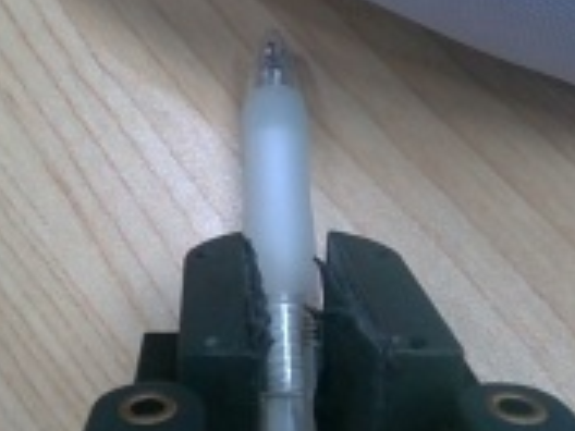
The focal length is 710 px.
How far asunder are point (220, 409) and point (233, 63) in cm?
8.2

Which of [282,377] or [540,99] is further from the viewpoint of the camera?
[540,99]

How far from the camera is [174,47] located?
5.52 inches

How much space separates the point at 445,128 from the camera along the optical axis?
0.439ft

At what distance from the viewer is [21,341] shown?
0.110 meters

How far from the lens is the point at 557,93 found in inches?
5.45

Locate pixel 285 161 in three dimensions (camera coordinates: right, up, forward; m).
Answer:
(0.000, 0.008, 0.114)

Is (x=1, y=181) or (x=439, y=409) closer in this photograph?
(x=439, y=409)

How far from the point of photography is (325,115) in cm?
13.4

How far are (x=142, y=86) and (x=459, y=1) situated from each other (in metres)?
0.059

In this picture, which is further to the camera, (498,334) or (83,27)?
(83,27)

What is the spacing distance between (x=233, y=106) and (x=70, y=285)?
0.045 m

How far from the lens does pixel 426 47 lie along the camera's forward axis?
14.3cm

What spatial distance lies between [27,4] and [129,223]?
0.057 meters

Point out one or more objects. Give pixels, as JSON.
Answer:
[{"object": "clear white pen", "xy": [276, 171]}]

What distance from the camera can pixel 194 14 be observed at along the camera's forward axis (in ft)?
0.474

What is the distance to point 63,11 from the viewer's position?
144 mm

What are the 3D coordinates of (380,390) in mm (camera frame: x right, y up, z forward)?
(9, -18, 73)
